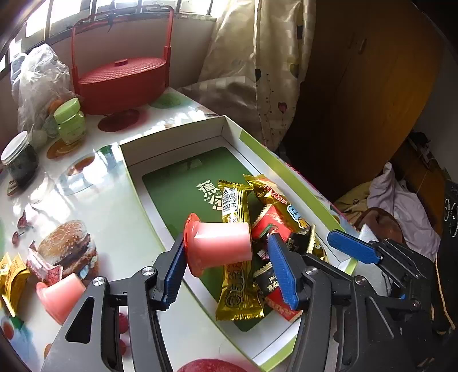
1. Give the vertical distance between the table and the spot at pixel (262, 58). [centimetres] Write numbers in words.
nine centimetres
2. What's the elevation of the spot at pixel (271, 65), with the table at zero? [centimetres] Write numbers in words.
eight centimetres
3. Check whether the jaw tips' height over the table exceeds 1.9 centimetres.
yes
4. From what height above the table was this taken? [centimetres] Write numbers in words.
fifteen centimetres
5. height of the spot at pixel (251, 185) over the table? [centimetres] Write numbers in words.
two centimetres
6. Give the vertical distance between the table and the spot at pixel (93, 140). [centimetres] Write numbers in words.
zero centimetres
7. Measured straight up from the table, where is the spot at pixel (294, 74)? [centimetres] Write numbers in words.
seven centimetres
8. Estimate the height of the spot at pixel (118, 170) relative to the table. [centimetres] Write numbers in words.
zero centimetres
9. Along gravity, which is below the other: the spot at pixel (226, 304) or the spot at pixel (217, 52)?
the spot at pixel (226, 304)
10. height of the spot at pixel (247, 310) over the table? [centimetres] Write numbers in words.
two centimetres
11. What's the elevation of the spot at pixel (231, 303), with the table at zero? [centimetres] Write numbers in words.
two centimetres
